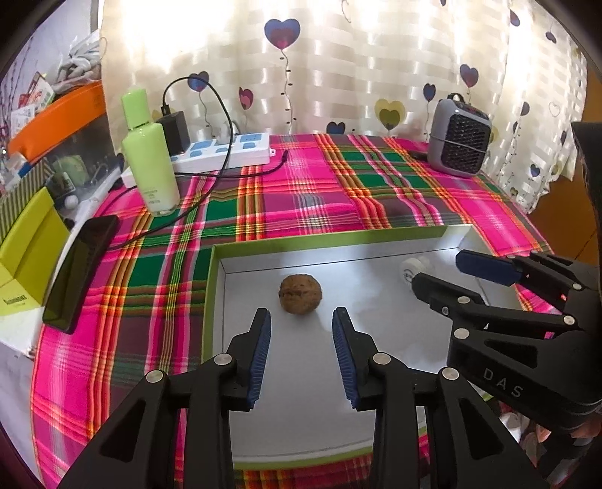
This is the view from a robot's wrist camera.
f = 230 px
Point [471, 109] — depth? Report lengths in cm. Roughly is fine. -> about 24 centimetres
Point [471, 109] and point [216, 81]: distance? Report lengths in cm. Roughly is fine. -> about 46 centimetres
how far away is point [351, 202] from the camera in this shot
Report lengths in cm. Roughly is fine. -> about 25 centimetres
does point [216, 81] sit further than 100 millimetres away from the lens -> yes
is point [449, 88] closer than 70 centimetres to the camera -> yes
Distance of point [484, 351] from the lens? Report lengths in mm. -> about 61 millimetres
